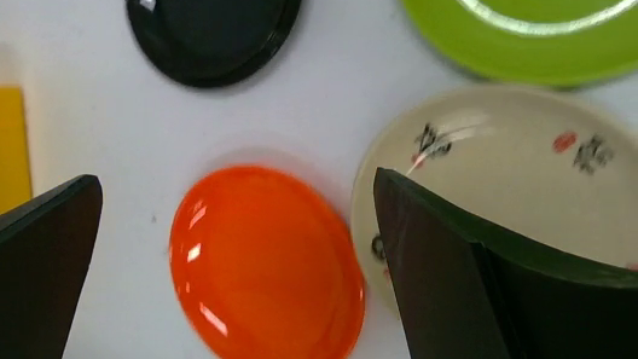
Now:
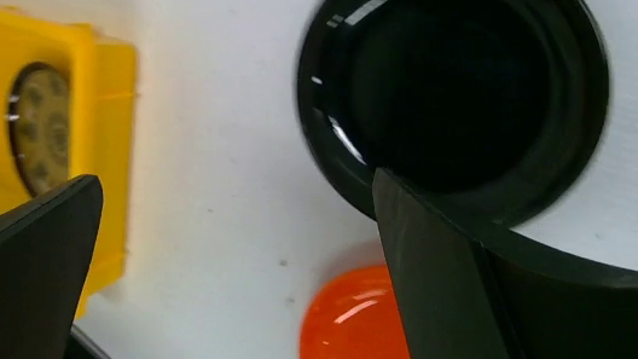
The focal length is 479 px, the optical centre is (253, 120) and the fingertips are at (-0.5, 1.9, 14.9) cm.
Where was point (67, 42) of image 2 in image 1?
out of view
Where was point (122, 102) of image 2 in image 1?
[15, 131]
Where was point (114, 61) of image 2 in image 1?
[2, 98]
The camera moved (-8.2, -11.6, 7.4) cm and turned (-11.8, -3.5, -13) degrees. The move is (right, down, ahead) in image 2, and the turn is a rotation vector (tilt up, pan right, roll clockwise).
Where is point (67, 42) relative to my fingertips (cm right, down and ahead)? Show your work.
Same point in image 1: out of view, so can't triangulate
Estimated depth ~ 33.6 cm
Right of the camera ~ -13.2 cm
Down from the camera ~ -5.5 cm
Offset = (right, down, depth) - fingertips = (-13.2, -5.5, 33.6) - (-0.5, 1.9, 14.9) = (-12.7, -7.4, 18.7) cm
Is that point where the fingertips would close? no
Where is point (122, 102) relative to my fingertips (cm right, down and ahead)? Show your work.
Same point in image 1: (15, 131)
Lens distortion: small
Corrected for the turn = (15, 131) rotated by (11.8, 3.5, 13) degrees = (59, -18)
Parallax in y = -18 - 102 = -120 px
Pixels from centre = -18 - 120 = -138 px
Depth = (focal length * move down - pixels from centre * move ahead) / parallax = (479 * (-11.6) - (-138) * 7.4) / (-120) = (-5556.4 - (-1021.2)) / (-120) = -4535.2 / (-120) = 37.8 cm
Right of the camera = (x - centre x) * depth / focal length = (122 - 253) * 37.8 / 479 = -10.3 cm
Down from the camera = (y - centre y) * depth / focal length = (102 - 120) * 37.8 / 479 = -1.4 cm
Offset = (right, down, depth) - fingertips = (-10.3, -1.4, 37.8) - (-0.5, 1.9, 14.9) = (-9.8, -3.3, 22.9) cm
Is that point where the fingertips would close? no
